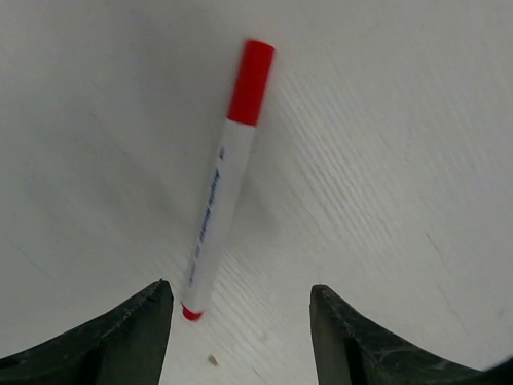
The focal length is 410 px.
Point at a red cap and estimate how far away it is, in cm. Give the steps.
Pixel: (257, 54)
Endpoints: (241, 123), (261, 42)
Span in the image = √((261 - 241)² + (123 - 42)²) = 83 px
Actual span ≈ 3.1 cm
Distance from the camera = focal length · actual span / span in the image = 410 · 3.1 / 83 = 15.3 cm
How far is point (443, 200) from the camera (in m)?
0.185
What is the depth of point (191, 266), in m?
0.190
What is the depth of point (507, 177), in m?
0.183
